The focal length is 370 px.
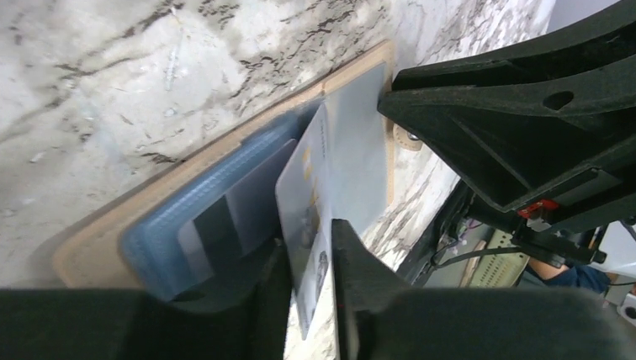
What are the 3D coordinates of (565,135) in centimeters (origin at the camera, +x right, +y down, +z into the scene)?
(9.7, -1.7, 13.8)

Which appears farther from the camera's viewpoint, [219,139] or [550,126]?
[550,126]

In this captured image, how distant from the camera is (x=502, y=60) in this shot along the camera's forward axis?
0.15m

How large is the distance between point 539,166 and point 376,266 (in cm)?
10.3

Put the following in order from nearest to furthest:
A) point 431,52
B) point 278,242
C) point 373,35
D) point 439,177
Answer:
1. point 278,242
2. point 373,35
3. point 431,52
4. point 439,177

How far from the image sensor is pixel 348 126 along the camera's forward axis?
172mm

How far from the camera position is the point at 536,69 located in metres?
0.15

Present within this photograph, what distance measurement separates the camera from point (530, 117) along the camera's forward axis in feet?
0.47

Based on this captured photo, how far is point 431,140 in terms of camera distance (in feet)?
0.59

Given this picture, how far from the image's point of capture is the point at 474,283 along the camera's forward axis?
2.981 ft

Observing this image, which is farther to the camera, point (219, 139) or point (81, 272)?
point (219, 139)

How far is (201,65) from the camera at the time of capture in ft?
0.33

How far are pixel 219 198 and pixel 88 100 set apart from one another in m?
0.05

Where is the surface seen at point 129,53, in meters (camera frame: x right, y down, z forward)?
(-0.044, -0.029, 0.085)

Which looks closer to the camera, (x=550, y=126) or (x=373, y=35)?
(x=550, y=126)

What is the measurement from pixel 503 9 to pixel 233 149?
0.30 meters

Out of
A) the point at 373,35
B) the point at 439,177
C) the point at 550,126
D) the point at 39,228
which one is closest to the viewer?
the point at 39,228

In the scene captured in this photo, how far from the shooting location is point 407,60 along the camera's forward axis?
0.657ft

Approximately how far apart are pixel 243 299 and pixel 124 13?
67 millimetres

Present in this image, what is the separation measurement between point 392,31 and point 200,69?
10.9 cm

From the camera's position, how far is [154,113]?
0.10 m

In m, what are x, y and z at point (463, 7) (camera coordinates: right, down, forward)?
(0.095, -0.113, 0.234)
